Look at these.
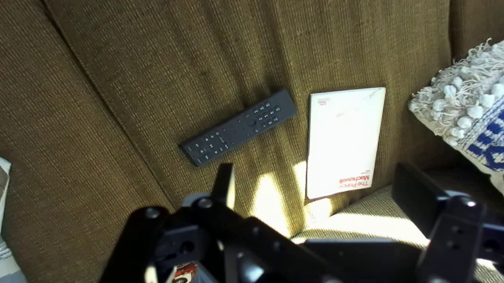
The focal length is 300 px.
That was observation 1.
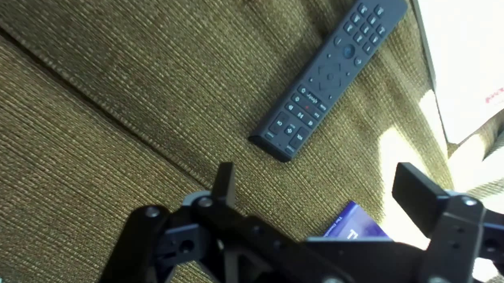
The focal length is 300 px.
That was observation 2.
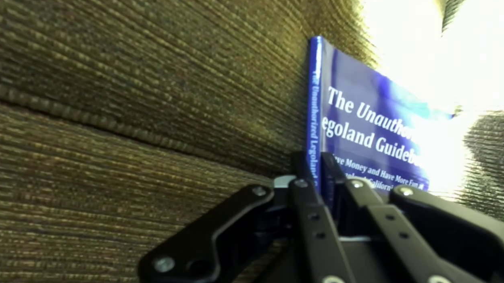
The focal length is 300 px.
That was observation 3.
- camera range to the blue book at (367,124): 19 centimeters
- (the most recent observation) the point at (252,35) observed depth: 14 centimeters
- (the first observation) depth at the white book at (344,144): 49 centimeters
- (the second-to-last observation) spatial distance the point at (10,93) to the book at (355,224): 32 centimeters
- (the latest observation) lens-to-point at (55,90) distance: 11 centimeters
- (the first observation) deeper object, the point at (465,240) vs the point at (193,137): the point at (193,137)
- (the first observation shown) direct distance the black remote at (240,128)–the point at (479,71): 36 centimeters
